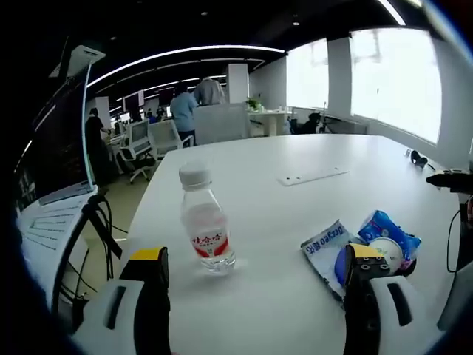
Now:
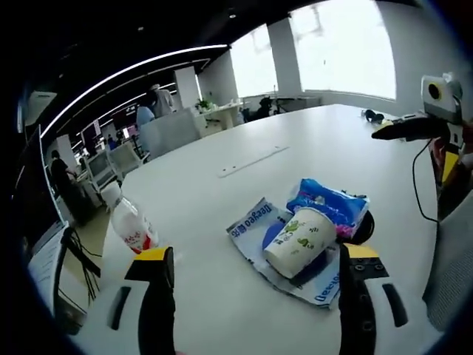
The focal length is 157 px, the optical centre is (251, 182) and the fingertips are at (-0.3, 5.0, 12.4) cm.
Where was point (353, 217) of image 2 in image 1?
[409, 253]
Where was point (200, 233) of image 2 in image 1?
[267, 241]
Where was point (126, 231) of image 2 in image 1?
[201, 229]
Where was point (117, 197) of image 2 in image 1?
[203, 183]
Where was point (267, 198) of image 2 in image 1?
[340, 220]
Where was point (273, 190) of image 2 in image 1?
[340, 213]
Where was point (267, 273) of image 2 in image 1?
[341, 294]
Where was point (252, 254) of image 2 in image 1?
[326, 273]
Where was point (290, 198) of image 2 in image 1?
[362, 225]
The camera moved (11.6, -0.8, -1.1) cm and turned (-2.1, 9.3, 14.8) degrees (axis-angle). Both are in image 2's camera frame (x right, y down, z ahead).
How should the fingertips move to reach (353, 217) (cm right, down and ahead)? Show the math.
Same point in image 1: (409, 253)
Lens distortion: too large to triangulate
Depth by eye ≈ 20.3 cm
Right of the camera ≈ 16.0 cm
Down from the camera ≈ 5.6 cm
Offset = (right, down, depth) − fingertips = (16.0, 5.6, 20.3) − (-0.3, 5.0, 12.4) = (16.3, 0.6, 7.9) cm
If I closed now, would that point be between the fingertips? no
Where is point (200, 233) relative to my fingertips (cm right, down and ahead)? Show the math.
Same point in image 1: (267, 241)
Lens distortion: too large to triangulate
Depth by eye ≈ 29.7 cm
Right of the camera ≈ -10.4 cm
Down from the camera ≈ 10.5 cm
Offset = (right, down, depth) − fingertips = (-10.4, 10.5, 29.7) − (-0.3, 5.0, 12.4) = (-10.1, 5.5, 17.3) cm
If I closed now, would that point be between the fingertips? no
